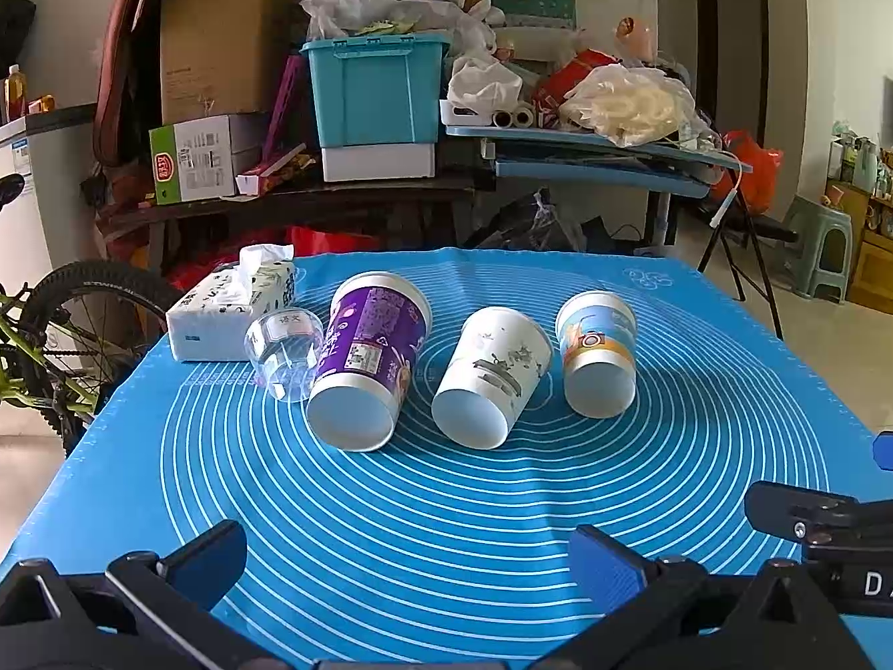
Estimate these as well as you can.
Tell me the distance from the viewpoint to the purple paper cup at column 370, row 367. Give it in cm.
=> roughly 28.9 centimeters
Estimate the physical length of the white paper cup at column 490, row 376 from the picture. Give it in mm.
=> roughly 93 millimeters
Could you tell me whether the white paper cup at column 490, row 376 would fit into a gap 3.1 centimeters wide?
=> no
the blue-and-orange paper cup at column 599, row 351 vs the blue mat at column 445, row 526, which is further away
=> the blue-and-orange paper cup
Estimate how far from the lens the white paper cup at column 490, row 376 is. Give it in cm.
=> roughly 28.5 centimeters
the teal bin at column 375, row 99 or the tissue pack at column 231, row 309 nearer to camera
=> the tissue pack
